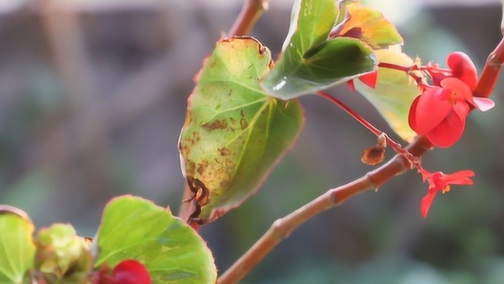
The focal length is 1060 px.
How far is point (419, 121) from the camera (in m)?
0.331
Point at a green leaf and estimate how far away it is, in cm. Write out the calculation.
Pixel: (234, 127)
Edges: (221, 214), (248, 37)
Size in pixels = √((248 − 221)² + (214 − 37)²) = 179 px
Actual size ≈ 6.2 cm
Distance from the camera = focal length × actual size ÷ size in pixels = 1060 × 6.2 ÷ 179 = 36.7 cm
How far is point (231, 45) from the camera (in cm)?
35.2
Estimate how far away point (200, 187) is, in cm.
35.9
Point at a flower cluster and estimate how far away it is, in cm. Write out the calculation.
Pixel: (447, 101)
Edges: (428, 138), (470, 58)
Size in pixels = √((470 − 428)² + (138 − 58)²) = 90 px
Actual size ≈ 2.8 cm
Distance from the camera = focal length × actual size ÷ size in pixels = 1060 × 2.8 ÷ 90 = 33.0 cm
